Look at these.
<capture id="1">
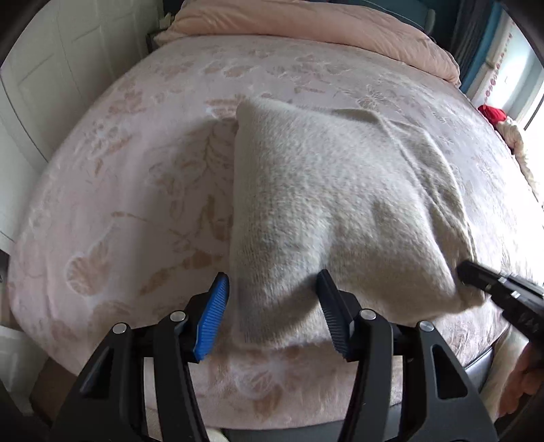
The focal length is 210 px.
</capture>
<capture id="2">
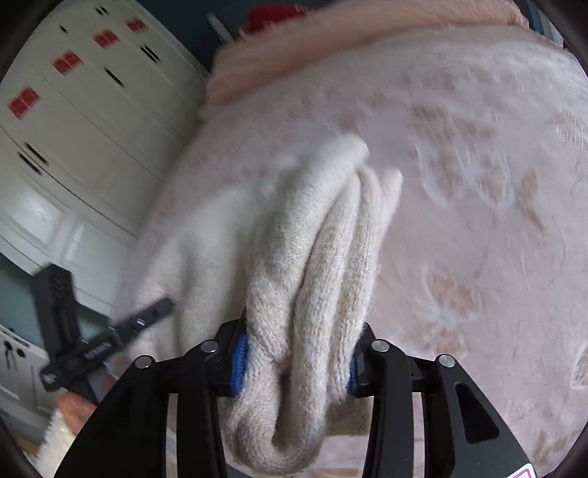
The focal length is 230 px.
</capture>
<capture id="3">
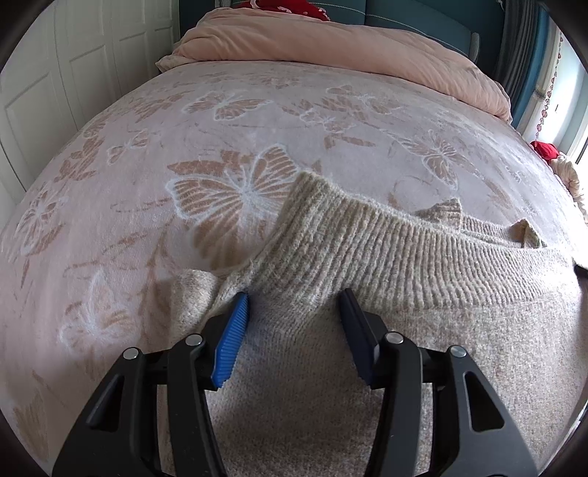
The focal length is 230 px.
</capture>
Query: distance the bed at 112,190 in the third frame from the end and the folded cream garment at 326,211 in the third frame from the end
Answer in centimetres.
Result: 23.1 centimeters
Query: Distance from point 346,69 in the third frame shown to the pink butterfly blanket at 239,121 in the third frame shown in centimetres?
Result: 53.6 centimeters
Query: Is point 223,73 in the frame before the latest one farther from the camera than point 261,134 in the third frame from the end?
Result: yes
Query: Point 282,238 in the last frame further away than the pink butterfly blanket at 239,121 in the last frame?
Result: no
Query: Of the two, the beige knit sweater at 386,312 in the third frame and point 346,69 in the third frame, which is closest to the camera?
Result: the beige knit sweater at 386,312 in the third frame
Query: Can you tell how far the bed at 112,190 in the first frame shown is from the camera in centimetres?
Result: 19.2 centimeters
